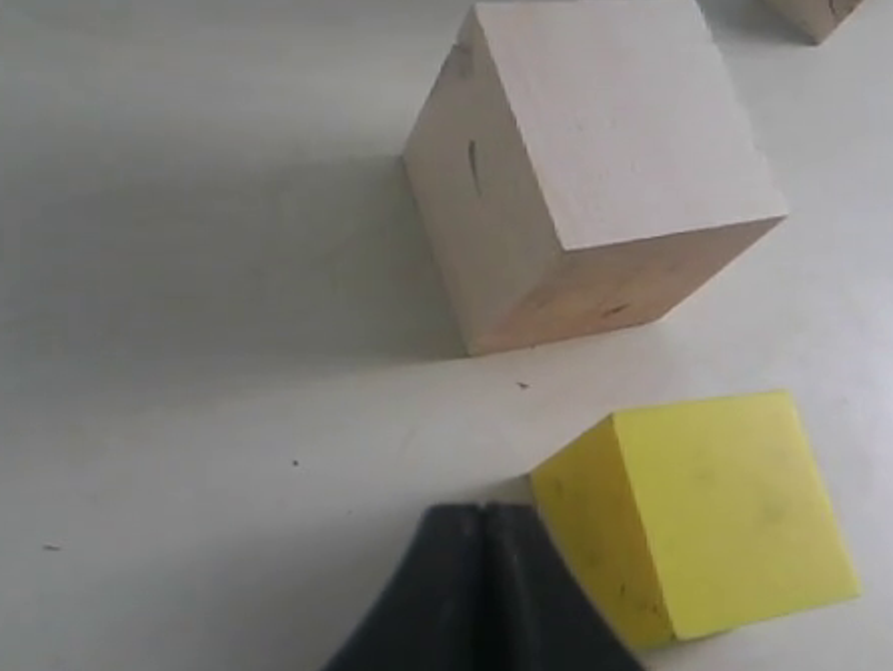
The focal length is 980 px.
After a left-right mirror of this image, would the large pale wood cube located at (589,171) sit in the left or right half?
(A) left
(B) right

A

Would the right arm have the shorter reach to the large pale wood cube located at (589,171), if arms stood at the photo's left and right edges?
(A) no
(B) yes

B

